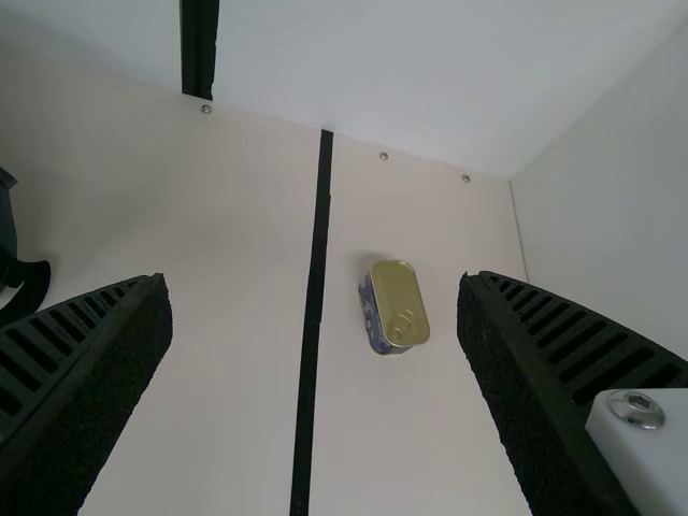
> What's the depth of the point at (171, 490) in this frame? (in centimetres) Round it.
36 centimetres
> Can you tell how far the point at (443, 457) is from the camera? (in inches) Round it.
18 inches
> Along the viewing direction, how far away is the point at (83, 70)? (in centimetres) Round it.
53 centimetres
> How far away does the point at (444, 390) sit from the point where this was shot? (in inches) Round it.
19 inches
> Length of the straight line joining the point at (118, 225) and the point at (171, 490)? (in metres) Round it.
0.27 metres
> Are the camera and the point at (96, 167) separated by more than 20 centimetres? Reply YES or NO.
YES
